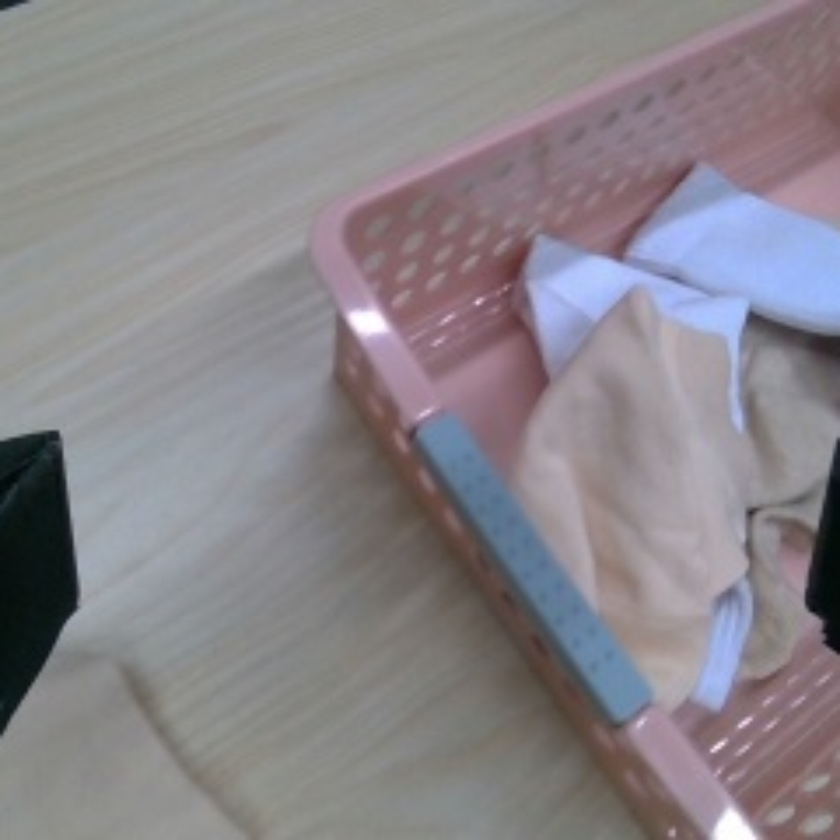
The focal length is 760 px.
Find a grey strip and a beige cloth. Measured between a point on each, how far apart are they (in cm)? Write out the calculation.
Grey strip: pixel (575, 635), depth ≈ 16.7 cm
Beige cloth: pixel (85, 778), depth ≈ 22.0 cm
Difference in the image plane ≈ 14.0 cm
Depth difference = 22.0 - 16.7 = 5.3 cm
Straight-line distance = √(difference in the image plane² + depth difference²) = √(14.0² + 5.3²) = 15.0 cm
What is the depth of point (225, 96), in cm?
32.5
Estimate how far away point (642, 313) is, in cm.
23.4
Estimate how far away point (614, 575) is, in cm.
22.6
